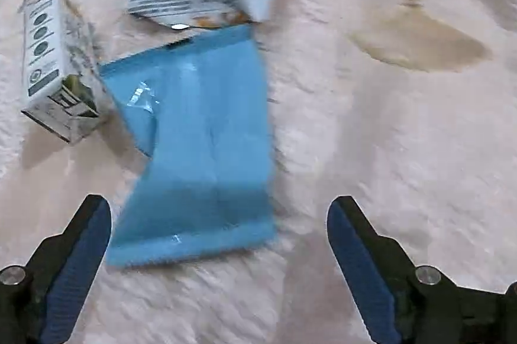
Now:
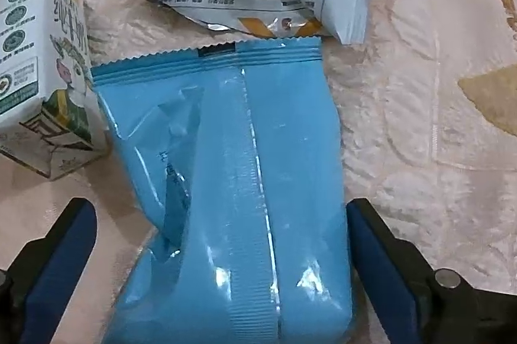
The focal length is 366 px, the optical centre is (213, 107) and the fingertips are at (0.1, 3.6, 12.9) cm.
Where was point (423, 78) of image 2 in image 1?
[324, 36]
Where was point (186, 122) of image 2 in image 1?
[162, 90]
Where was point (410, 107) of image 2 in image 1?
[314, 58]
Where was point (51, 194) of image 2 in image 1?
[71, 154]
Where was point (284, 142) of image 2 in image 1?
[225, 95]
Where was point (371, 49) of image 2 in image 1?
[284, 23]
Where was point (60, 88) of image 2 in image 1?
[73, 73]
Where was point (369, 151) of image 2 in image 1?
[284, 90]
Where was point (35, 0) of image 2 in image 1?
[52, 22]
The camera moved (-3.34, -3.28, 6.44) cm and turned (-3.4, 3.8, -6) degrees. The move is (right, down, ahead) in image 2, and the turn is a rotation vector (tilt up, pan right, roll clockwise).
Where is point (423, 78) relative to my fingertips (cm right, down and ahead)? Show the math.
Same point in image 1: (324, 36)
Lens distortion: too large to triangulate
Depth ≈ 13.0 cm
Right of the camera ≈ 8.5 cm
Down from the camera ≈ -1.2 cm
From the fingertips = (right, down, depth) − fingertips = (8.5, -1.2, 13.0) − (0.1, 3.6, 12.9) = (8.4, -4.8, 0.1) cm
Between the fingers? no
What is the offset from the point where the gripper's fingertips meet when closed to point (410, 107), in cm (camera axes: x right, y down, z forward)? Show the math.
Same point in image 1: (314, 58)
Lens distortion: too large to triangulate
Depth ≈ 12.6 cm
Right of the camera ≈ 7.6 cm
Down from the camera ≈ 0.0 cm
From the fingertips = (right, down, depth) − fingertips = (7.6, 0.0, 12.6) − (0.1, 3.6, 12.9) = (7.5, -3.6, -0.3) cm
Between the fingers? no
